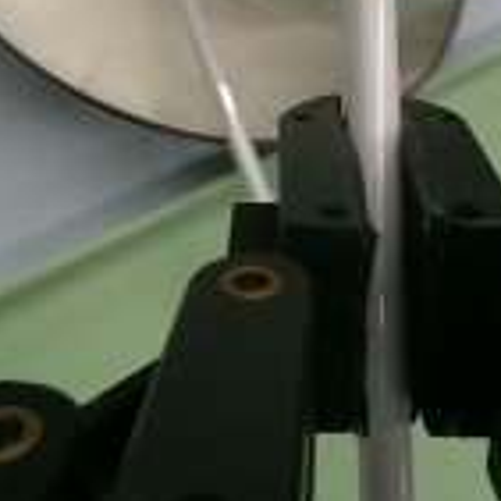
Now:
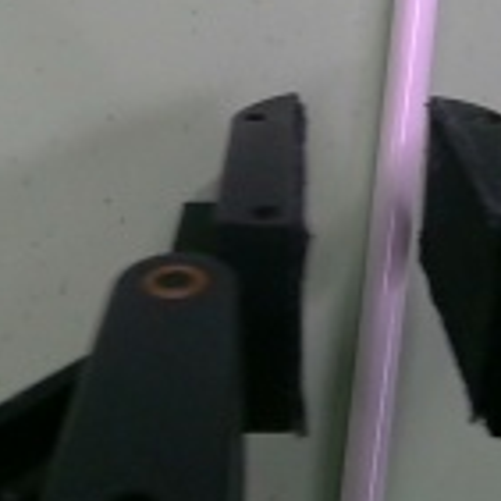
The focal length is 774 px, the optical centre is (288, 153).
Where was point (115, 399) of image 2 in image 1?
on the gripper
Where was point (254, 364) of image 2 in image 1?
on the gripper
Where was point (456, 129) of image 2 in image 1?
on the gripper
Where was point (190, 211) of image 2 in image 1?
on the gripper
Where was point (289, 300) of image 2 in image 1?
on the gripper
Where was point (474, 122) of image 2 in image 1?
on the gripper
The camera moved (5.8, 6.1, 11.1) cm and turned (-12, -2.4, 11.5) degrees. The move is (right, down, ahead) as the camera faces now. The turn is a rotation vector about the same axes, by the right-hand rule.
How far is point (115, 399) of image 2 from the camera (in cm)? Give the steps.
Match in image 1: it moves with the camera, so can't triangulate
Depth by eye ≈ 5.7 cm
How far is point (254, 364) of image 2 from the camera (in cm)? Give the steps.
Match in image 1: it moves with the camera, so can't triangulate
Depth by eye ≈ 7.5 cm
